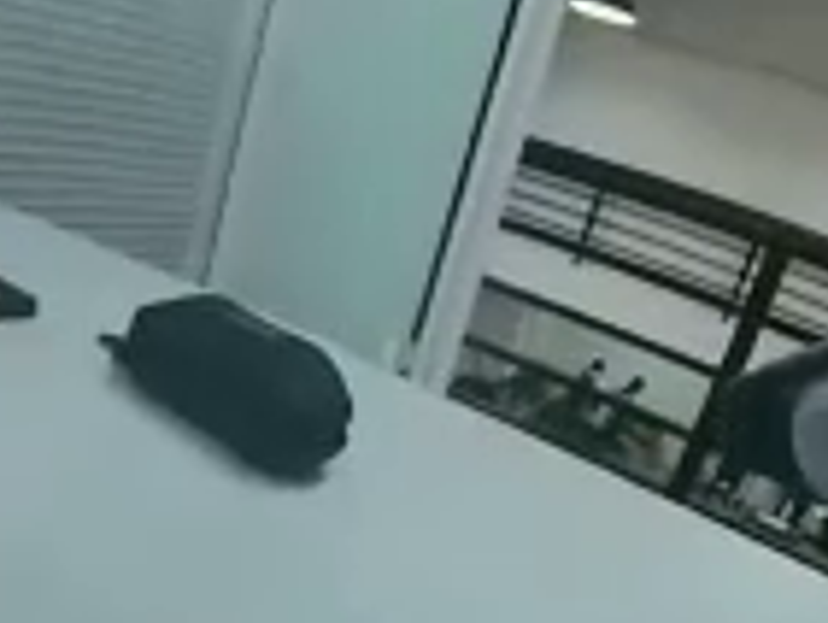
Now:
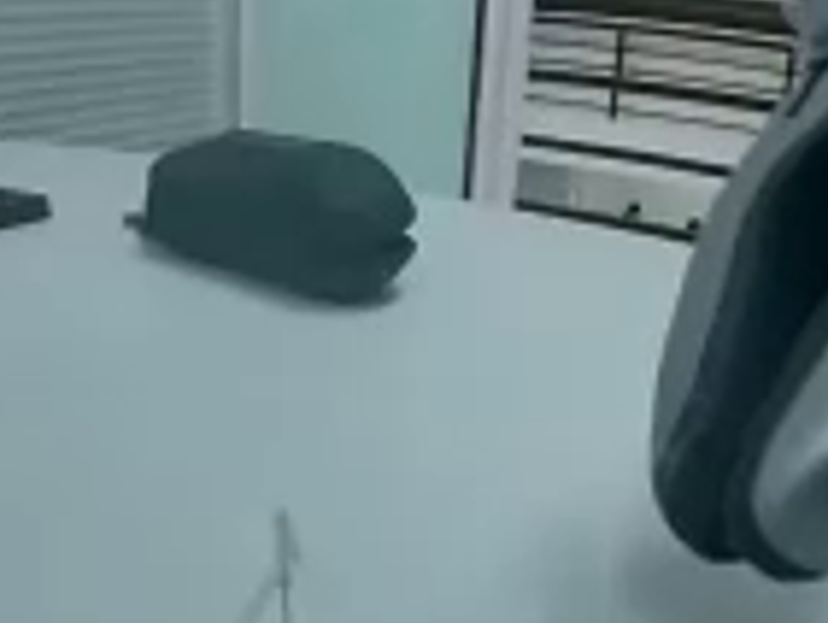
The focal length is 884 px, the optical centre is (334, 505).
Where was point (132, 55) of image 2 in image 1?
[133, 133]
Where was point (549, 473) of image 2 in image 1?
out of view
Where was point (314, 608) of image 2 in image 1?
out of view
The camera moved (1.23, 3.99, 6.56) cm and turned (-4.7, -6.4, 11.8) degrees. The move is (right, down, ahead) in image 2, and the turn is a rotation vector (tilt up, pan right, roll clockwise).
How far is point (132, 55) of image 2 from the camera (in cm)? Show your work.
Match in image 1: (133, 133)
Lens distortion: too large to triangulate
Estimated depth ≈ 113.0 cm
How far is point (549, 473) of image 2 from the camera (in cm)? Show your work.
Match in image 1: out of view, so can't triangulate
Estimated depth ≈ 27.2 cm
